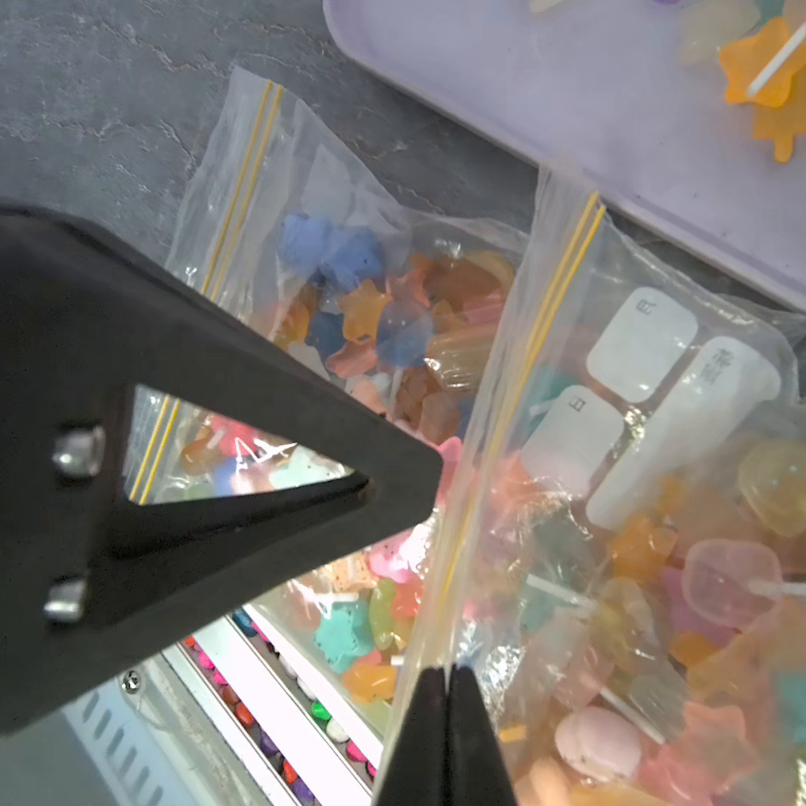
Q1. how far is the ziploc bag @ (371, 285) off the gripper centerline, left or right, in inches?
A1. 1.0 to the left

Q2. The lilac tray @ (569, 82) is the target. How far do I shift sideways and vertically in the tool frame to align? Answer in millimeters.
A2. 43 to the right, then 111 up

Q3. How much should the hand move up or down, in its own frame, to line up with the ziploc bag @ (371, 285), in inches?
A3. 2.0 up

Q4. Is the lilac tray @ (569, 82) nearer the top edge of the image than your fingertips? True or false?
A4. true

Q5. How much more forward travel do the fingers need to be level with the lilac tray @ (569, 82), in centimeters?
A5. 13.4

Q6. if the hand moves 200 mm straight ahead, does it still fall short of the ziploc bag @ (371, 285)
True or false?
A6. false

